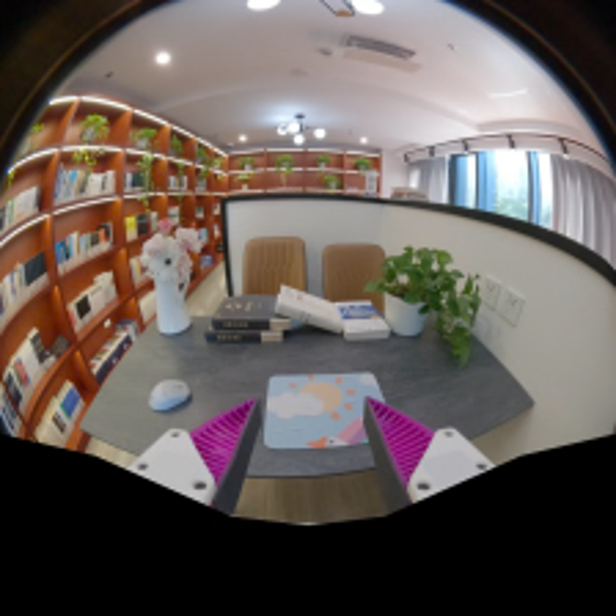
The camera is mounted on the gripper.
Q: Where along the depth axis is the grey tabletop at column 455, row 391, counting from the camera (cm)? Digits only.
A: 49
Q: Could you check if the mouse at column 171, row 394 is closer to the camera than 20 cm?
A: no
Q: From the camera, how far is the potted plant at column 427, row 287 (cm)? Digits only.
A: 57
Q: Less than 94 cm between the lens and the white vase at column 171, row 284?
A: yes
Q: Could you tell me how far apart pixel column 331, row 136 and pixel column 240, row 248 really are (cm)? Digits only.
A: 325
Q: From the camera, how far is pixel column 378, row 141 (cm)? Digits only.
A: 346
